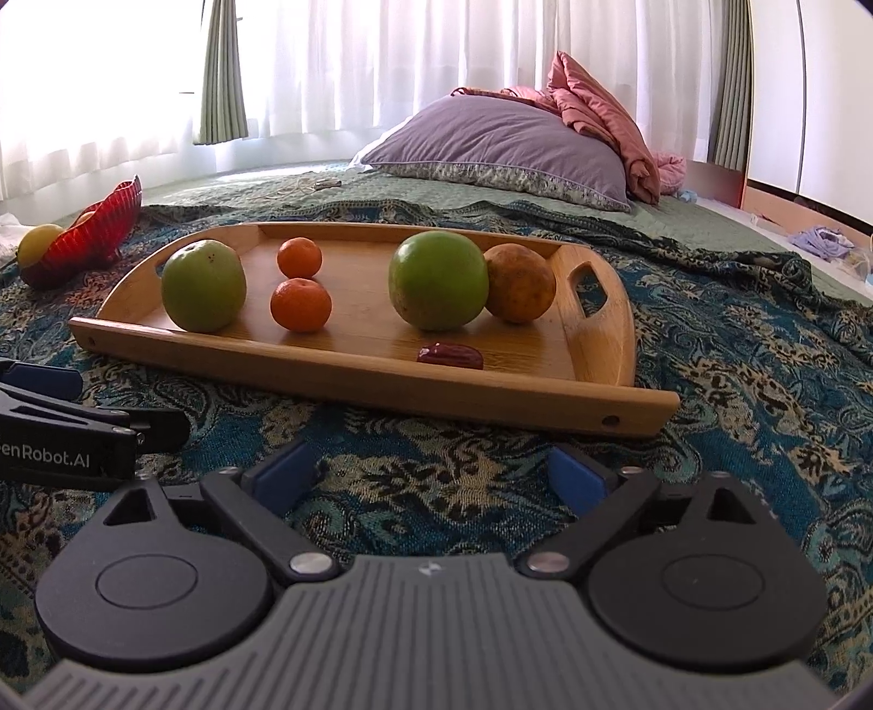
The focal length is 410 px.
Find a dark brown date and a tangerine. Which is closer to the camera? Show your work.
Dark brown date: pixel (441, 353), depth ≈ 19.1 cm
Tangerine: pixel (301, 304), depth ≈ 22.3 cm
Comparison: 19.1 < 22.3
Answer: dark brown date
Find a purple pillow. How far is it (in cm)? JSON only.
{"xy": [486, 141], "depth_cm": 87.1}
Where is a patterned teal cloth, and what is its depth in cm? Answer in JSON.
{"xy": [768, 363], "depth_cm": 23.2}
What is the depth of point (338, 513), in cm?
13.7
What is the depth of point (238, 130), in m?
1.47
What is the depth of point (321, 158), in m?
1.65
